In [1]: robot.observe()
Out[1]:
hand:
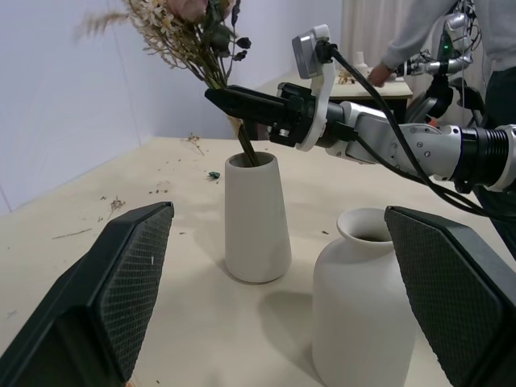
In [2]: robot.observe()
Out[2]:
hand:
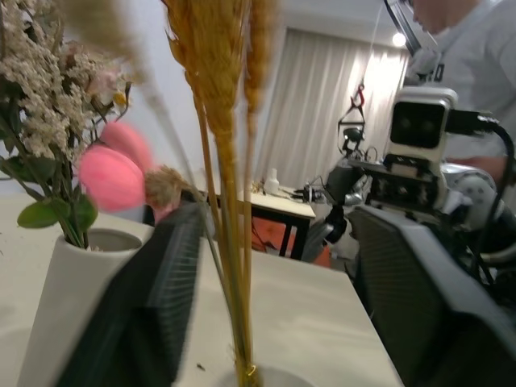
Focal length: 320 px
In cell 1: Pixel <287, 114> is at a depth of 29 cm.
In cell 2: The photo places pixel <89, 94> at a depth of 16 cm.
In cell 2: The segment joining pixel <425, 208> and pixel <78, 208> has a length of 26 cm.
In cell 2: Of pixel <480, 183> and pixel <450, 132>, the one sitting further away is pixel <480, 183>.
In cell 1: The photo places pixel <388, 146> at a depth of 30 cm.
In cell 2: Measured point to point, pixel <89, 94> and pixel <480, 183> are 33 cm apart.
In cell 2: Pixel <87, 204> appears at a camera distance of 22 cm.
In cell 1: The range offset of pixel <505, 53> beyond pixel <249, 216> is 59 cm.
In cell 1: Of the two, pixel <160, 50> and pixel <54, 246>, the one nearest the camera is pixel <160, 50>.
